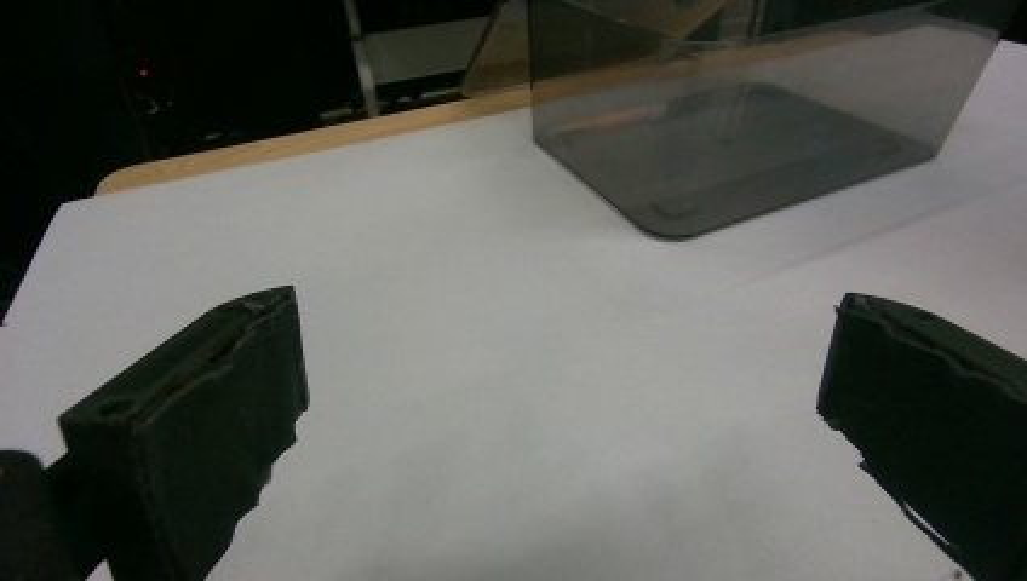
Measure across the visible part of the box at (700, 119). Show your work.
Actual size ≈ 25.5 cm
Endpoints: (534, 119), (955, 119)
Size in pixels = 955 − 534 = 421 px
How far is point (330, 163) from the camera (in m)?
0.365
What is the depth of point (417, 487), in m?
0.176
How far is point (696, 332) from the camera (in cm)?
22.5
